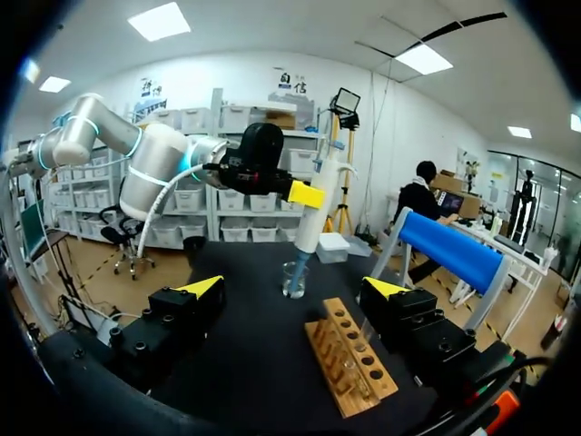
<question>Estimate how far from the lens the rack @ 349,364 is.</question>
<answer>Approximately 0.26m.</answer>
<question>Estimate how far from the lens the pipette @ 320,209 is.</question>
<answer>Approximately 0.23m.</answer>
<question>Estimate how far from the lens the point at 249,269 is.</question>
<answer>Approximately 0.60m.</answer>
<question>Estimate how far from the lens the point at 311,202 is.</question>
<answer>Approximately 0.22m.</answer>
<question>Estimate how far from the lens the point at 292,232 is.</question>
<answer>Approximately 2.24m.</answer>
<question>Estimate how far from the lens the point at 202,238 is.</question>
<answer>Approximately 1.83m.</answer>
